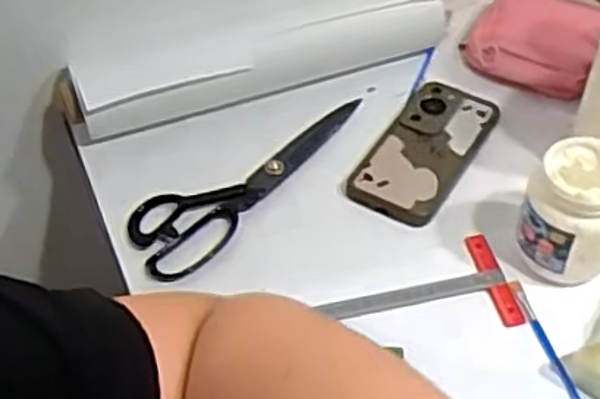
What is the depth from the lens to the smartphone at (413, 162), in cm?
76.5
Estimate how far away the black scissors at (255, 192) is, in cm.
73.7
